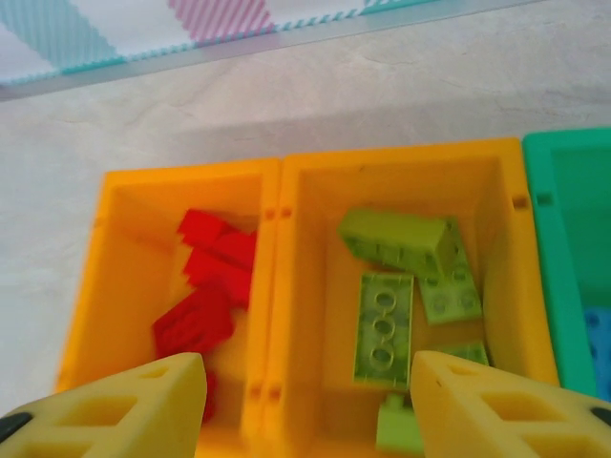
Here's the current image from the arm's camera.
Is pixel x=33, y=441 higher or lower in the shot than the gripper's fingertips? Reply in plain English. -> Pixel x=33, y=441 is lower in the shot.
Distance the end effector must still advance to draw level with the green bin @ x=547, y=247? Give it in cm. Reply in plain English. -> Moving straight along its axis, the tool tip reaches the level of the green bin @ x=547, y=247 after 7.3 cm.
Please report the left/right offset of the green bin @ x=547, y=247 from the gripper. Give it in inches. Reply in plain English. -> Seen from the wrist camera, the green bin @ x=547, y=247 is offset from the fingertips by 4.1 in to the right.
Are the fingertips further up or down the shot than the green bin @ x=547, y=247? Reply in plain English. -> In the shot, the fingertips appear further down.
